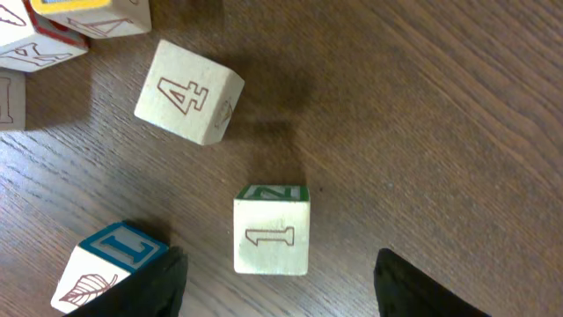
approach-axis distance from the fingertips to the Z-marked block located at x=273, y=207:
2 centimetres.
